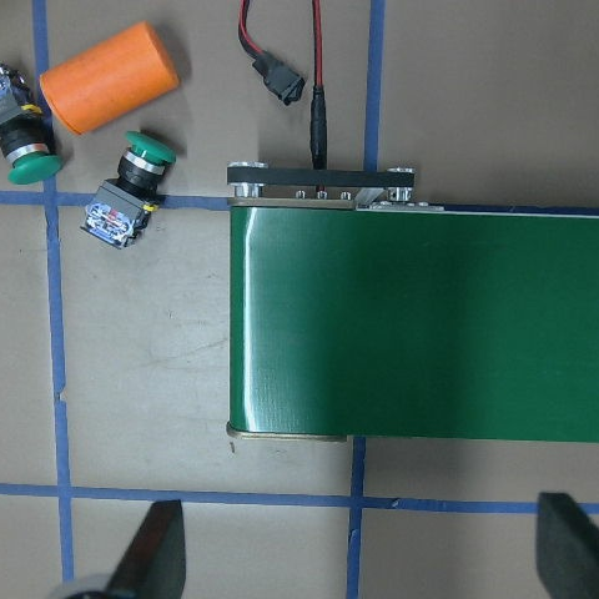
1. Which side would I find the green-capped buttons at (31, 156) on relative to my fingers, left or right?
left
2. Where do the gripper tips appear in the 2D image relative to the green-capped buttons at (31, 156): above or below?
below
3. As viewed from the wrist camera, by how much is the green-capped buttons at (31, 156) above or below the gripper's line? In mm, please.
130 up
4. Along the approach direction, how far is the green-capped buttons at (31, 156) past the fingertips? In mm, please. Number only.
254
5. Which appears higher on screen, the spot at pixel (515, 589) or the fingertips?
the fingertips
